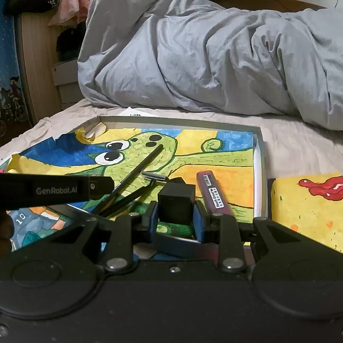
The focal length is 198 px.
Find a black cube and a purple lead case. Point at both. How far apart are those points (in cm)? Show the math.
Black cube: at (176, 204), depth ≈ 14.4 cm
Purple lead case: at (211, 191), depth ≈ 21.3 cm
Gap across the image ≈ 3.8 cm
Depth gap = 21.3 - 14.4 = 6.9 cm
Straight-line distance = √(gap across the image² + depth gap²) = √(3.8² + 6.9²) = 7.9 cm
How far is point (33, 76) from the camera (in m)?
0.864
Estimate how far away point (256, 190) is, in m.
0.228
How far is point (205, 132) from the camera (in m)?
0.361
